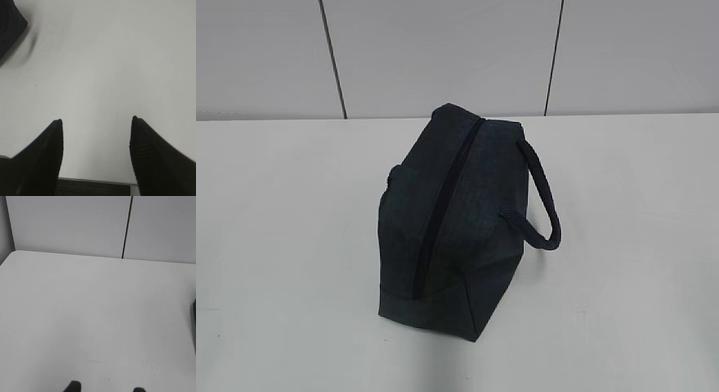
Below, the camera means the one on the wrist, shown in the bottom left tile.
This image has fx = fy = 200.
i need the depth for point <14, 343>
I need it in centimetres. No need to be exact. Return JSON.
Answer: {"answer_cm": 38}
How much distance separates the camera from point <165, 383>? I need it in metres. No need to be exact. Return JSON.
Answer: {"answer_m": 0.35}
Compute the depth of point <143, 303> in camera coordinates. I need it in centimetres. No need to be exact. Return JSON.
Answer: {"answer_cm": 47}
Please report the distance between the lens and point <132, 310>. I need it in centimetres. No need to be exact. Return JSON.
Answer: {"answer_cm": 45}
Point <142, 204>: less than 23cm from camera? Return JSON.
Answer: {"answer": false}
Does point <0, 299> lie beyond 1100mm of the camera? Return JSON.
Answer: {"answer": false}
